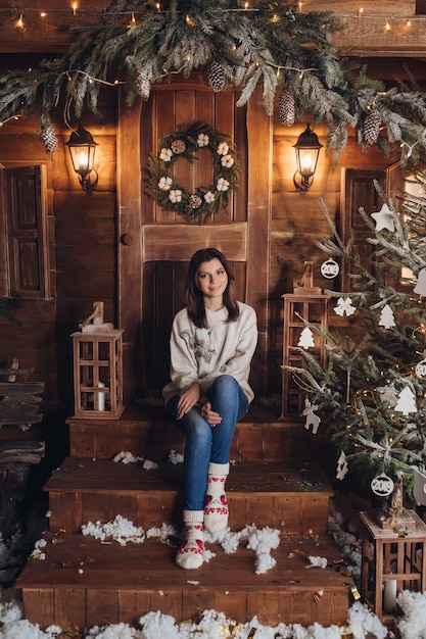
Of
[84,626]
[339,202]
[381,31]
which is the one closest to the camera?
[84,626]

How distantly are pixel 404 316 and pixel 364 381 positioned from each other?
88 centimetres

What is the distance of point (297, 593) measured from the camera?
301 cm

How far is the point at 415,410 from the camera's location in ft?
9.93

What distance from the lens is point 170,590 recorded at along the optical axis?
9.80 feet

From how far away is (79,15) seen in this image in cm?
360

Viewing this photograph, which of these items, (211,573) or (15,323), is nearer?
(211,573)

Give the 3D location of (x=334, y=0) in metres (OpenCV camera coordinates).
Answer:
(0.74, -1.93, 3.65)

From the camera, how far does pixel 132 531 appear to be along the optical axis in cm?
347

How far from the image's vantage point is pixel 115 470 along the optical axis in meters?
3.82

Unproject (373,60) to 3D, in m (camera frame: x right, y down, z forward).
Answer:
(1.14, -1.84, 4.30)

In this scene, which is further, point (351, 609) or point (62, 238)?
point (62, 238)

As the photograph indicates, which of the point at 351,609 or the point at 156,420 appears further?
the point at 156,420

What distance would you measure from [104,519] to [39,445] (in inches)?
34.0

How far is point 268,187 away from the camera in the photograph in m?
4.45

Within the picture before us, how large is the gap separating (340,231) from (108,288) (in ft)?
5.91

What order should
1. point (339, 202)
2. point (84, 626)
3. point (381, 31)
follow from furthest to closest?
point (339, 202)
point (381, 31)
point (84, 626)

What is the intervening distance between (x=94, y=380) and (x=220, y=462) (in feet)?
3.84

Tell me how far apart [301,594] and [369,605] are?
41 centimetres

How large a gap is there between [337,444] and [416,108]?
6.48 ft

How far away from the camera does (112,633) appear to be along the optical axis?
291 cm

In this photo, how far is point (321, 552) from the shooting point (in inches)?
130

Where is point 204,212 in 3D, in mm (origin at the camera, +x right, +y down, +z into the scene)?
(-60, -790, 4469)
